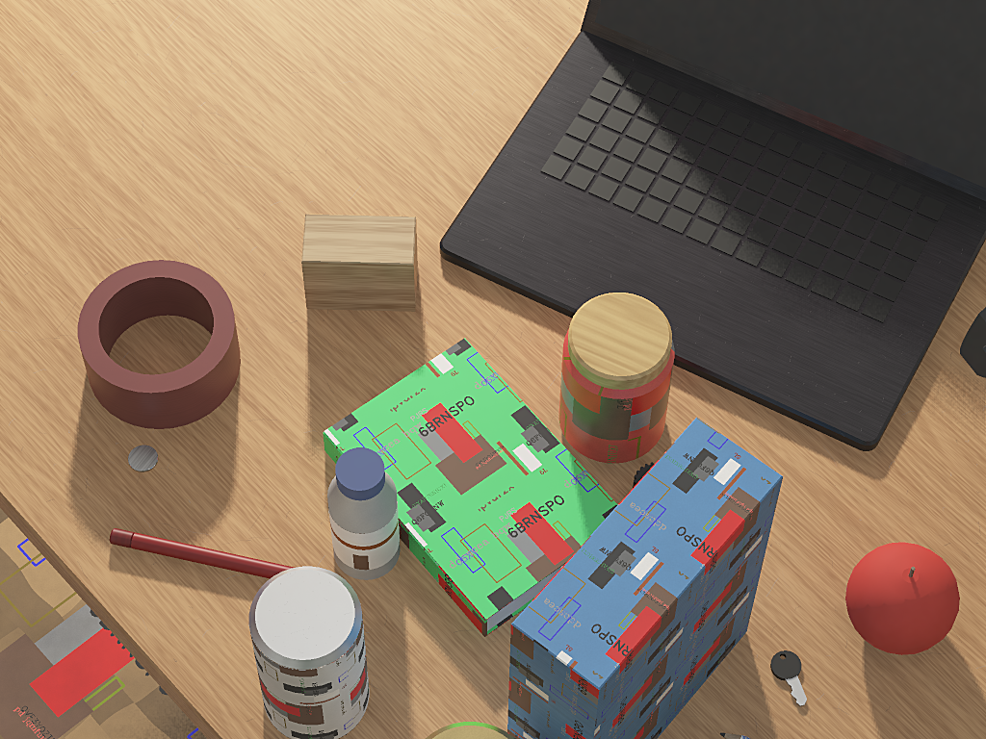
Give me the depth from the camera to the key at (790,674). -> 1.51m.
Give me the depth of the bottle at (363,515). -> 1.47m.
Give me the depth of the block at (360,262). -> 1.60m.
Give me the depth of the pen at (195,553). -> 1.54m.
